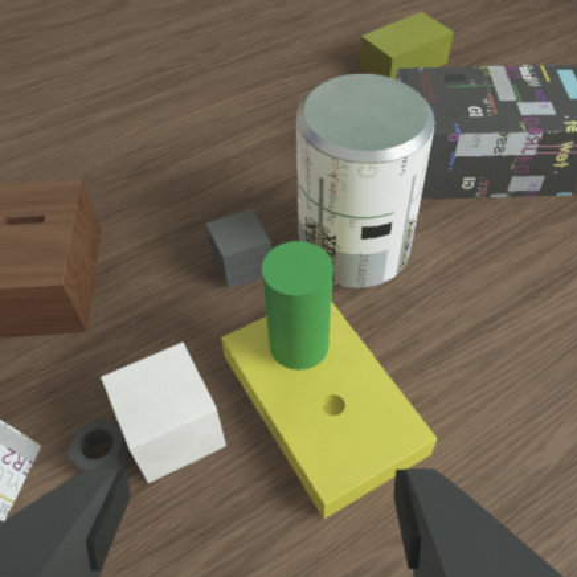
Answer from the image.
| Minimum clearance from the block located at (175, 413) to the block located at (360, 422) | 0.023 m |
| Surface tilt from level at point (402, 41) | 0° |
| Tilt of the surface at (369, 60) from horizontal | 90° |
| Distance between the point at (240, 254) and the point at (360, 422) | 0.129 m |
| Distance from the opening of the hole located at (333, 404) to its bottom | 0.008 m |
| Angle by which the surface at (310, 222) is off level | 90° |
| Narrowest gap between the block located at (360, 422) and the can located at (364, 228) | 0.018 m |
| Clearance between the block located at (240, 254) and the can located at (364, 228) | 0.021 m |
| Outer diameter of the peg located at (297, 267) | 0.034 m |
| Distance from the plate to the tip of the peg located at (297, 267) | 0.067 m |
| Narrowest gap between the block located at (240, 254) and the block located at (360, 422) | 0.041 m |
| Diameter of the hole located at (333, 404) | 0.013 m |
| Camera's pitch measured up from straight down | 38° |
